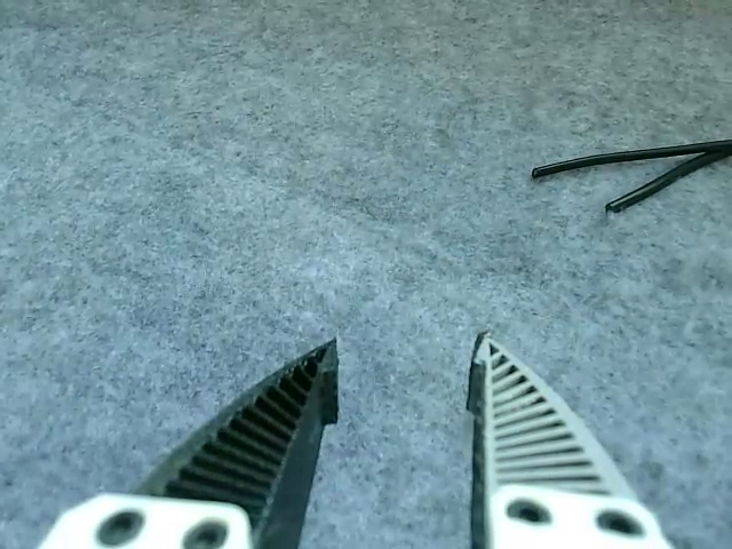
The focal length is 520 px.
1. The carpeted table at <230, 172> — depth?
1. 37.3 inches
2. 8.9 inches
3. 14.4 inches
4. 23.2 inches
2
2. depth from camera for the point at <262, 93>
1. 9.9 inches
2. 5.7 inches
1
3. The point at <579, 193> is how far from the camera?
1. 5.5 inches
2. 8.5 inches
2
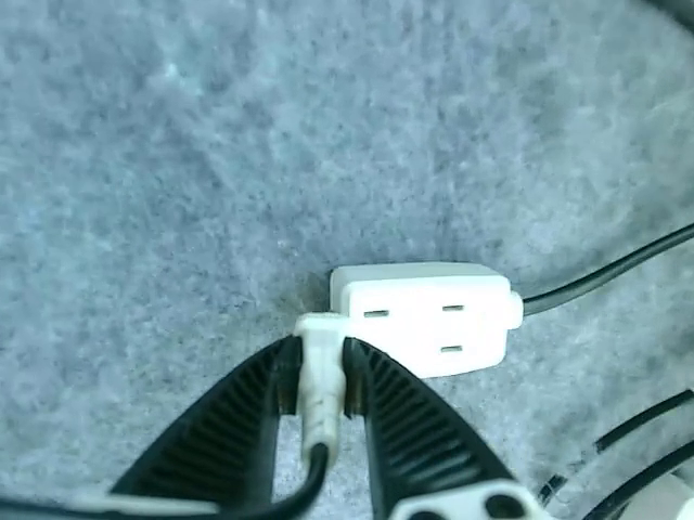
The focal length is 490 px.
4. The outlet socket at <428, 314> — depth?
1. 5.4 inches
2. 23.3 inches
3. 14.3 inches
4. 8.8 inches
1
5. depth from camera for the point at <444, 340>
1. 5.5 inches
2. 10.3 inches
1
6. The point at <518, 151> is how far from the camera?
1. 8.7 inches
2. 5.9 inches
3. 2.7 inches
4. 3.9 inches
2
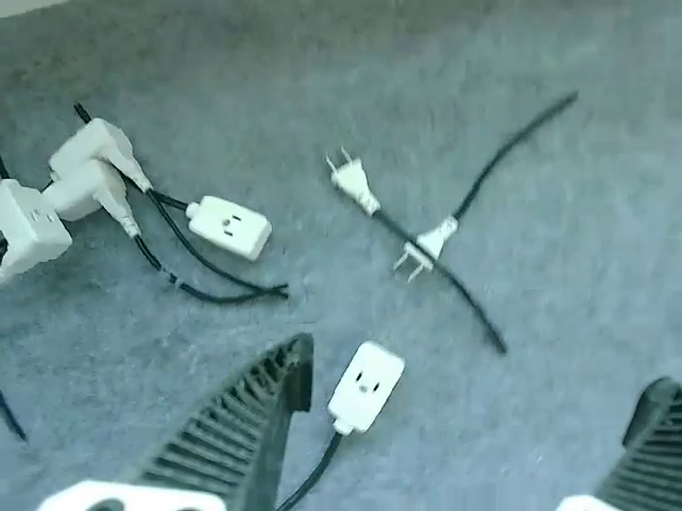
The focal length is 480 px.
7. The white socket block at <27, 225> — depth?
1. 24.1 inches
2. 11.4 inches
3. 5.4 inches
2
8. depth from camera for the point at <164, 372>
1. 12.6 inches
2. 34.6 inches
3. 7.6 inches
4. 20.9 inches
1
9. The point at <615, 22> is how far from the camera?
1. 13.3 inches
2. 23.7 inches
1
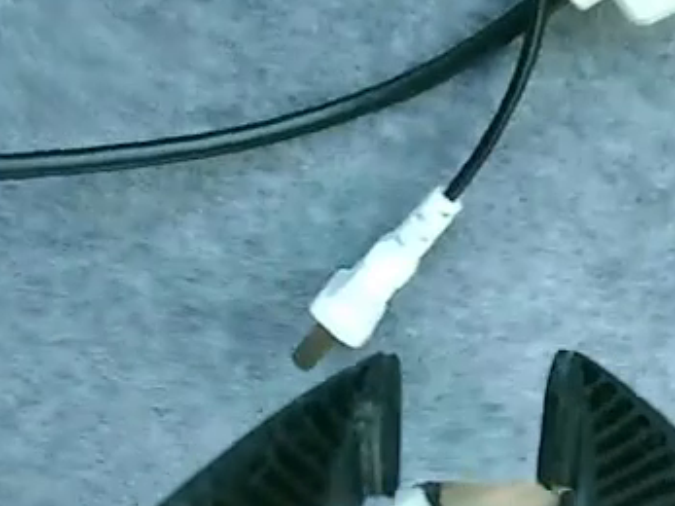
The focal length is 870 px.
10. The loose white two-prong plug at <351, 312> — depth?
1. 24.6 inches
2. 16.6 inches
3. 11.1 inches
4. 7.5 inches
4
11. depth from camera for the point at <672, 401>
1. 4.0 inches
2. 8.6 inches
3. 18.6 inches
2
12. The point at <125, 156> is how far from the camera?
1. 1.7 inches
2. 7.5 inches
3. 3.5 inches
2
